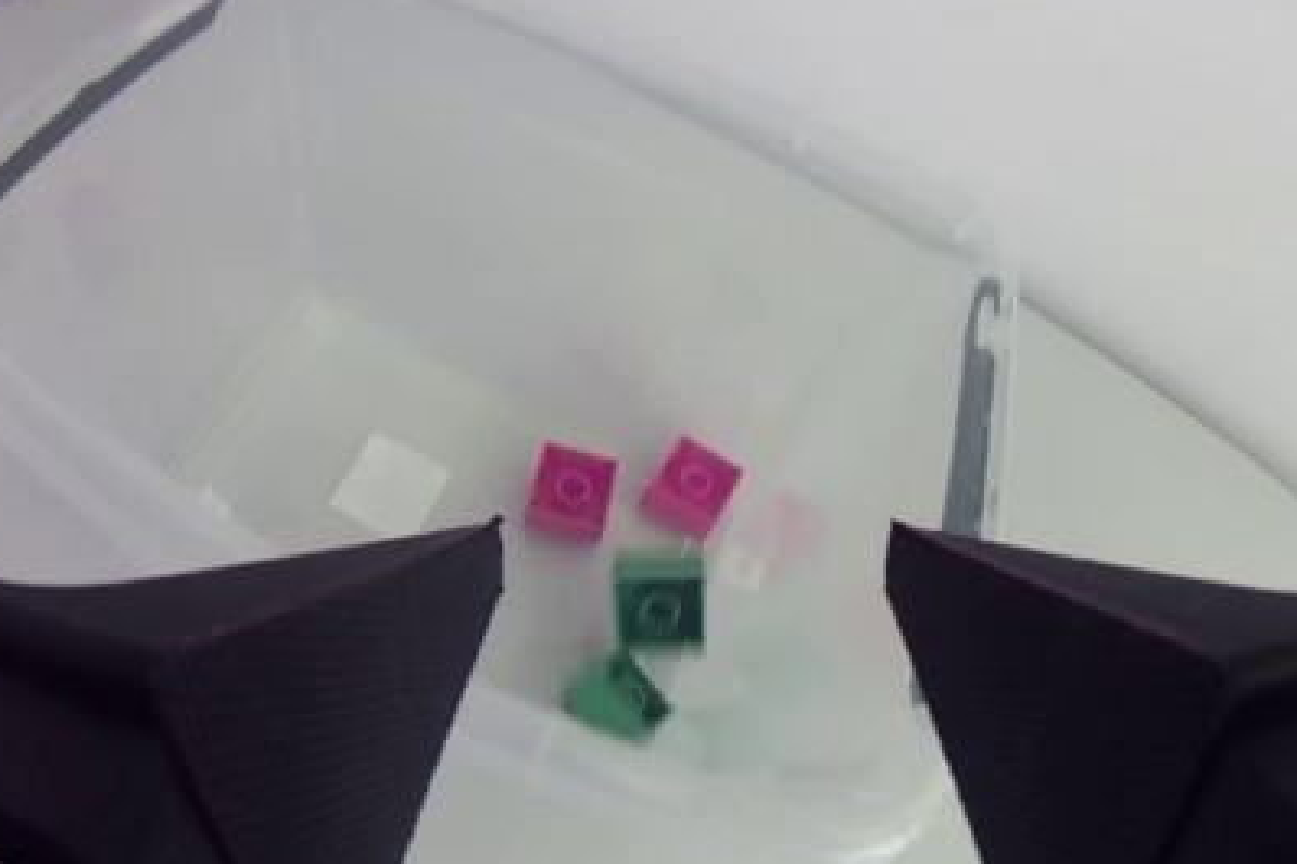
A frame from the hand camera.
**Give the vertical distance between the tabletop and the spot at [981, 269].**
0.170 meters

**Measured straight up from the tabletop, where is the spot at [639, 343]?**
0.064 meters

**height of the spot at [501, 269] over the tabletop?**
0.069 meters

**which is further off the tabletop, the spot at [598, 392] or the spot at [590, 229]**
The spot at [590, 229]

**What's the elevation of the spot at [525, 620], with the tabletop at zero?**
0.000 meters

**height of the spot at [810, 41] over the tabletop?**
0.083 meters

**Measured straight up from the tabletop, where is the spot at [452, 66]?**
0.147 meters

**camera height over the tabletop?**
0.294 meters

